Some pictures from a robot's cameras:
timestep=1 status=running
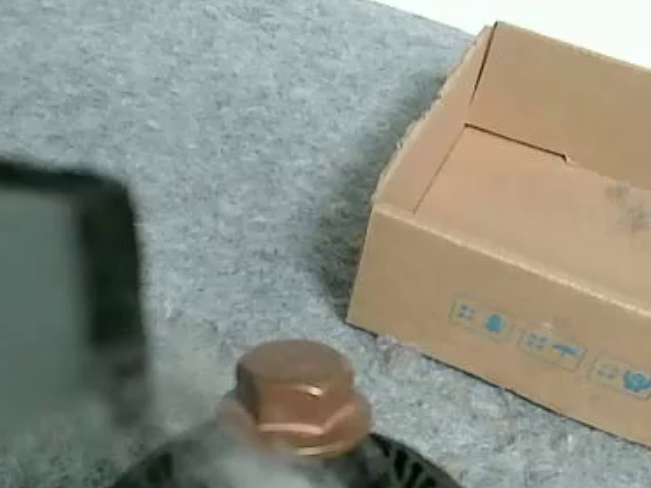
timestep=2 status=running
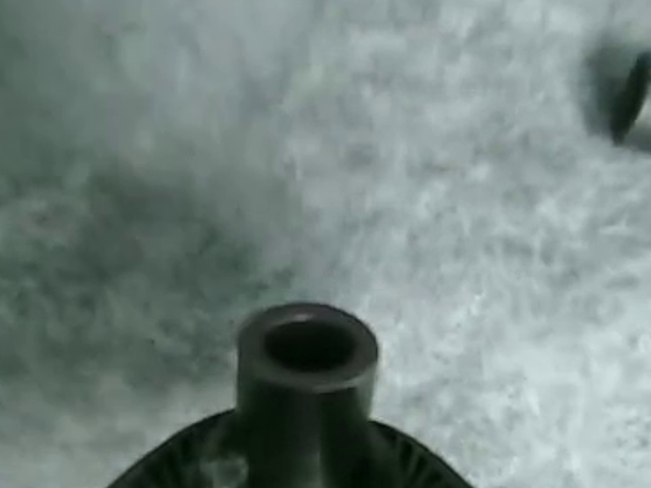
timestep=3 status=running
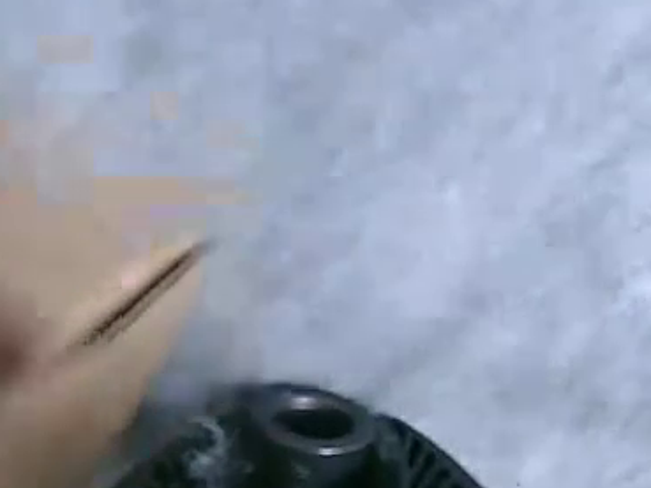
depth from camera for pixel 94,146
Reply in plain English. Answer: Around 0.128 m.
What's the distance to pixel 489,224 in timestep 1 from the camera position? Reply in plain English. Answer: Depth: 0.323 m.
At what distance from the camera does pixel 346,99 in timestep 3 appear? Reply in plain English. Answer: The camera is 0.120 m from pixel 346,99 in timestep 3.
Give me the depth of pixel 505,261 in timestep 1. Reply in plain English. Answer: Roughly 0.227 m.
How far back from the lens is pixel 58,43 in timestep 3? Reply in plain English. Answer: Depth: 0.126 m.
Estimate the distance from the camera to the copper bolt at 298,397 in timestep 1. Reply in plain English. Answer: It's roughly 0.097 m from the lens.
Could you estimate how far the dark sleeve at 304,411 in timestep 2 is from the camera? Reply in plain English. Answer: Roughly 0.097 m.
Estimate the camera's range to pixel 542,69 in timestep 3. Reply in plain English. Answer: It's 0.115 m away.
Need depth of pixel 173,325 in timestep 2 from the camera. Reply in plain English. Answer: Its depth is about 0.164 m.
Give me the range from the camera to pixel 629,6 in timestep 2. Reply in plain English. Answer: I'd estimate 0.162 m.
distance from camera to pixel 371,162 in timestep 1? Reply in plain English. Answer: The depth is 0.348 m.
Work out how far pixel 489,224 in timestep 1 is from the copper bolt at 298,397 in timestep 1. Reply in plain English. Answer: ~0.239 m
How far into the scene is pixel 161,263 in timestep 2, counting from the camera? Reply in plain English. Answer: Approximately 0.164 m.
